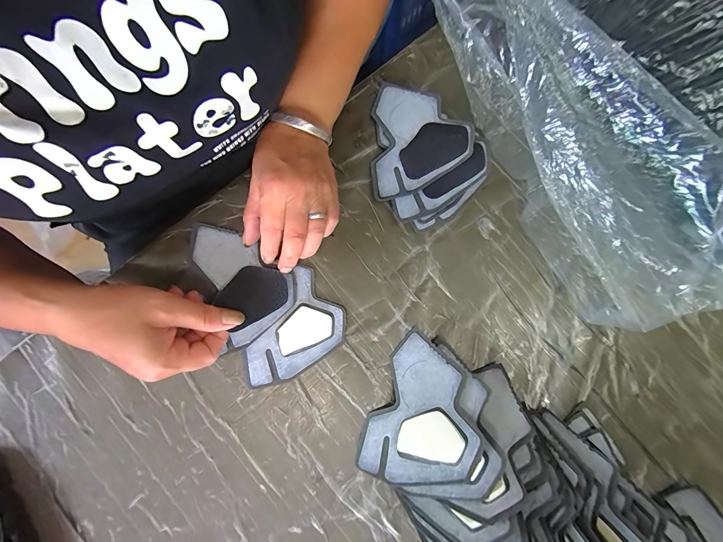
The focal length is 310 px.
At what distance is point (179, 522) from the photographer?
0.904ft

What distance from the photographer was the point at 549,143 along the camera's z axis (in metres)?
0.249

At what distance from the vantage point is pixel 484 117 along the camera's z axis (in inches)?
12.66

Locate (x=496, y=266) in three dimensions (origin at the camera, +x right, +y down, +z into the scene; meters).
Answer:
(0.139, -0.005, 0.321)

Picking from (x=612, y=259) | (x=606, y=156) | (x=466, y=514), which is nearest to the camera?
(x=466, y=514)

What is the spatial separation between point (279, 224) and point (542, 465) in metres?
0.287

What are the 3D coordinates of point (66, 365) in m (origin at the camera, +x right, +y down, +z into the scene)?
(-0.280, 0.089, 0.294)

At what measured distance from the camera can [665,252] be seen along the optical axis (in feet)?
0.889

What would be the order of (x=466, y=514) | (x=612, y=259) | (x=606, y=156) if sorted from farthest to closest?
(x=612, y=259)
(x=606, y=156)
(x=466, y=514)

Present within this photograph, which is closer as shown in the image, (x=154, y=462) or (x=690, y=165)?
(x=690, y=165)

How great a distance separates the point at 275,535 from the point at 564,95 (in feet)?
1.428

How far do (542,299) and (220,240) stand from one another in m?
0.330

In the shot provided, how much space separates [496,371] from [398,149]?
24.0 cm

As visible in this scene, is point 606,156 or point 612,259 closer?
point 606,156

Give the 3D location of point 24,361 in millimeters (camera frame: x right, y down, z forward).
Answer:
(-320, 86, 295)

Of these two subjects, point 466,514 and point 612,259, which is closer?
point 466,514

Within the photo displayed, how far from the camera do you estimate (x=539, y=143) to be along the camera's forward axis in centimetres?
25.1

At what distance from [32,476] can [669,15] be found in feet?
2.236

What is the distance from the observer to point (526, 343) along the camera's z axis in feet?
1.012

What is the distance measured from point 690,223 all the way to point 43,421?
1.966 feet

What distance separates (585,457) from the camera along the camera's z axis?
0.255 metres

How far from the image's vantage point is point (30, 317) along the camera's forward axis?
22.4cm

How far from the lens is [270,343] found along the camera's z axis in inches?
11.75
